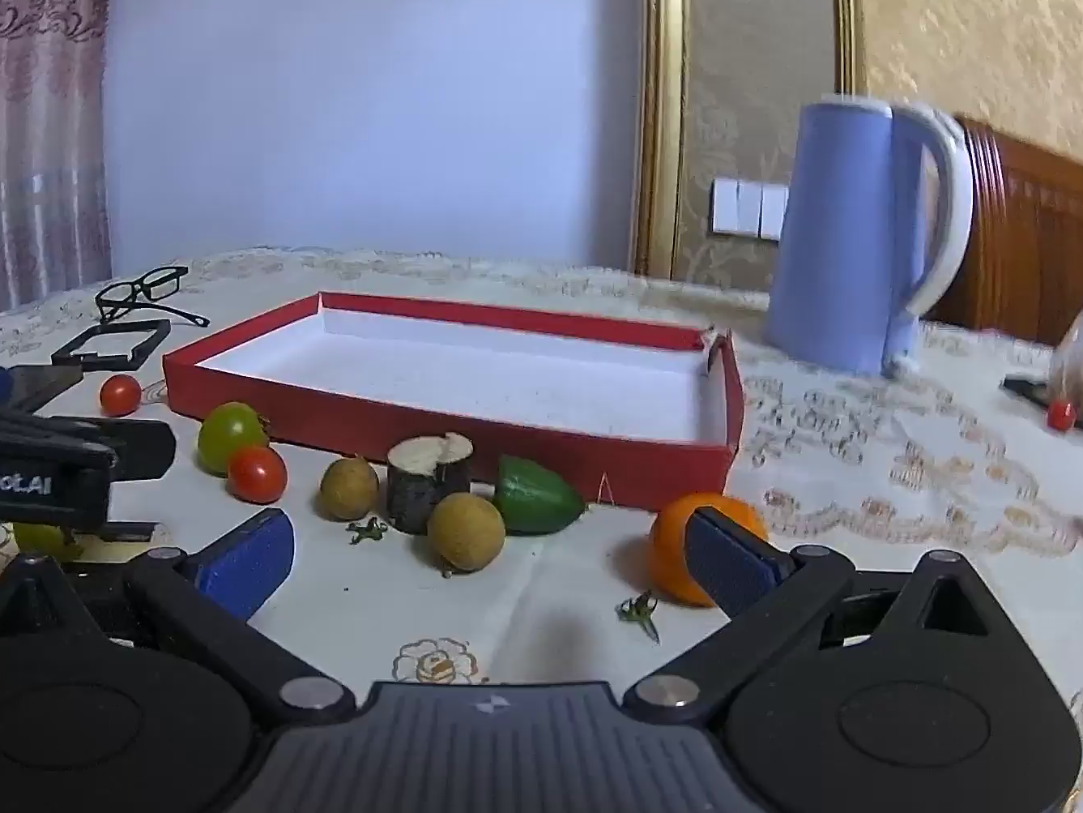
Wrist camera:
From the camera's view, to catch the cut stub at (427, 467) before it topples sideways into the blue kettle, put the support on its right or left side? Answer: right
Which side of the cut stub, left or right in the image, would need padding to protect it from a sideways knock against the blue kettle? Answer: right
Of the statements the blue kettle is nearer or the cut stub is nearer, regarding closeness to the lens, which one holds? Answer: the cut stub is nearer
If you read the image row by row starting at the bottom edge, which of the blue kettle or the green cut fruit at (535, 503) comes up first? Answer: the green cut fruit
If a level laser beam moves downward across the image from its top, which of the green cut fruit at (535, 503) or the blue kettle does it cross first? Answer: the blue kettle
For an observer way out past the cut stub and the blue kettle, facing the camera, which would be the foreground object, the cut stub or the blue kettle? Answer: the blue kettle
